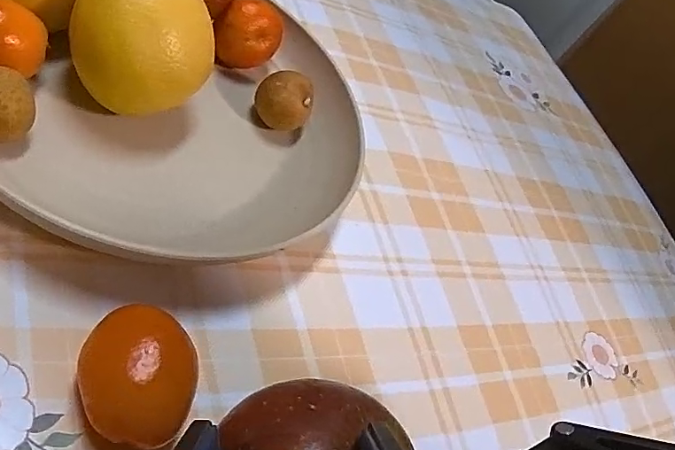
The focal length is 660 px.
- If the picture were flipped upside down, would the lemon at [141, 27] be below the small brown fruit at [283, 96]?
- yes
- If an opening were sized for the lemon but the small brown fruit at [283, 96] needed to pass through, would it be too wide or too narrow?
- too wide
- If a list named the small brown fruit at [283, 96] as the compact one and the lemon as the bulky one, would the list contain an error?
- no
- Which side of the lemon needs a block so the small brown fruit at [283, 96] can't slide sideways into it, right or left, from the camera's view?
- right
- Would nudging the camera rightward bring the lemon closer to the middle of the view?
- no
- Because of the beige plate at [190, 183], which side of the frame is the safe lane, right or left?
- right
